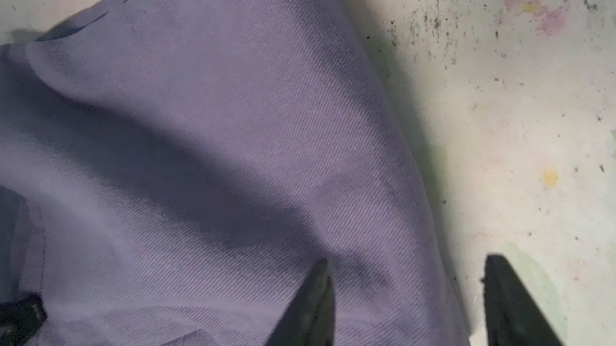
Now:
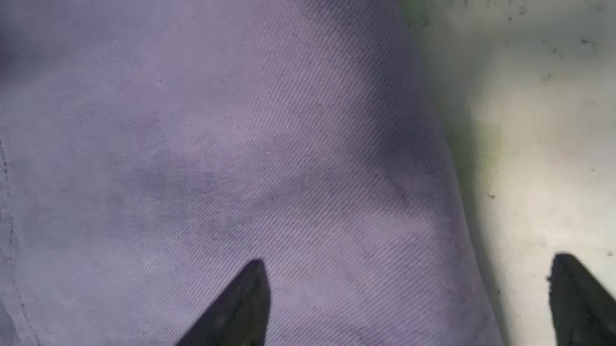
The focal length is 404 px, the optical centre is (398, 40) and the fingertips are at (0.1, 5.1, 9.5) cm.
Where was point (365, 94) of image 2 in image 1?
[361, 120]
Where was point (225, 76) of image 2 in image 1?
[256, 120]
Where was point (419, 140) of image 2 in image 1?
[400, 152]
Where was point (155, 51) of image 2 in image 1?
[182, 112]
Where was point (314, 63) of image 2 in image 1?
[322, 103]
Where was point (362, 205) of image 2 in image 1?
[365, 200]
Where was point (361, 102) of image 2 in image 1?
[359, 125]
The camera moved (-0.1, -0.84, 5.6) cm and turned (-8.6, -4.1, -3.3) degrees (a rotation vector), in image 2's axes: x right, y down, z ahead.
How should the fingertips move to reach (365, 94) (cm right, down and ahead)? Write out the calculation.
Match in image 1: (361, 120)
Lens distortion: small, but non-square pixels can throw off triangulation
Depth by eye ≈ 12.4 cm
Right of the camera ≈ -1.0 cm
Down from the camera ≈ 1.5 cm
From the fingertips = (right, down, depth) - fingertips = (-1.0, 1.5, 12.4) - (0.1, 5.1, 9.5) = (-1.1, -3.6, 2.9) cm
Between the fingers? no
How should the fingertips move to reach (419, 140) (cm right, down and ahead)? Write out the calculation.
Match in image 1: (400, 152)
Lens distortion: small, but non-square pixels can throw off triangulation
Depth by eye ≈ 12.8 cm
Right of the camera ≈ 0.6 cm
Down from the camera ≈ 3.0 cm
From the fingertips = (right, down, depth) - fingertips = (0.6, 3.0, 12.8) - (0.1, 5.1, 9.5) = (0.5, -2.1, 3.3) cm
Between the fingers? no
